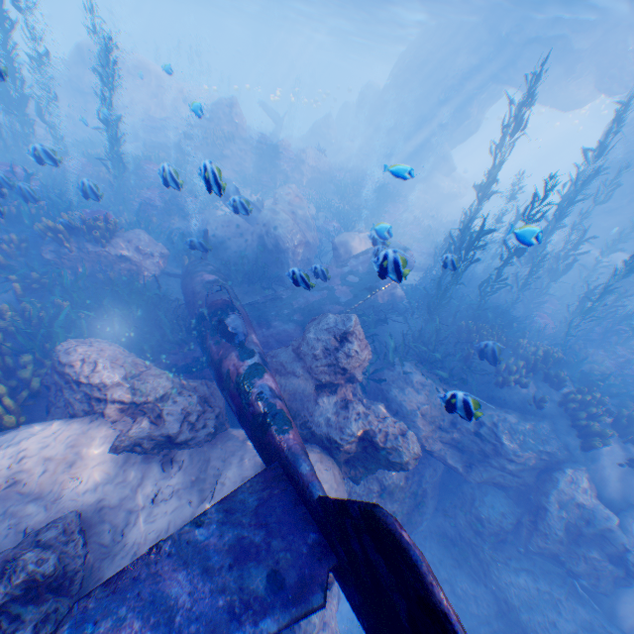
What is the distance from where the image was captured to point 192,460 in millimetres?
5520

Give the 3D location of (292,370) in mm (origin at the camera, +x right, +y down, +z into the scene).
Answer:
(-528, 1175, 6898)

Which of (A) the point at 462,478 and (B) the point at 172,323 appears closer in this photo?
(B) the point at 172,323

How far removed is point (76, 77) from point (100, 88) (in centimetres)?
144

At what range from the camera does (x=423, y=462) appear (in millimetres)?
9266

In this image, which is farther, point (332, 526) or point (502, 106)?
point (502, 106)

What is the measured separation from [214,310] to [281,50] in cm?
6247

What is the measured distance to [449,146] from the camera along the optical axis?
29.8 m

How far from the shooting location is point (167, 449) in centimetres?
562

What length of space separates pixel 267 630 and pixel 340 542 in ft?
3.09

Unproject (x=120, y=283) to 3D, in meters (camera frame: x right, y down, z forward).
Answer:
(-5.39, -0.91, 8.69)

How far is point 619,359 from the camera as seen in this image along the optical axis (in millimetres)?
11031

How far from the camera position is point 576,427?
8.74 m

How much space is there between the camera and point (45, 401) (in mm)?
6172

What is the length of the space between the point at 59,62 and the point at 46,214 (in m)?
22.2

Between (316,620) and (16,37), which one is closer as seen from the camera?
(316,620)

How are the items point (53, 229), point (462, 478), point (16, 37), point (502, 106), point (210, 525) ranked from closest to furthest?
point (210, 525), point (53, 229), point (462, 478), point (502, 106), point (16, 37)

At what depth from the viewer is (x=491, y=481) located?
27.8 ft

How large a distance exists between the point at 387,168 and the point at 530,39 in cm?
2059

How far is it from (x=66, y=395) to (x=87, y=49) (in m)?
26.9

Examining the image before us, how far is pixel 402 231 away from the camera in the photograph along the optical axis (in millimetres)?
21438

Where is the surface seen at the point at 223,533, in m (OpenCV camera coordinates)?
(-1.02, 2.35, 3.45)

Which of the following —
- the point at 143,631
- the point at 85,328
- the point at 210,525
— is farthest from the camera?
the point at 85,328
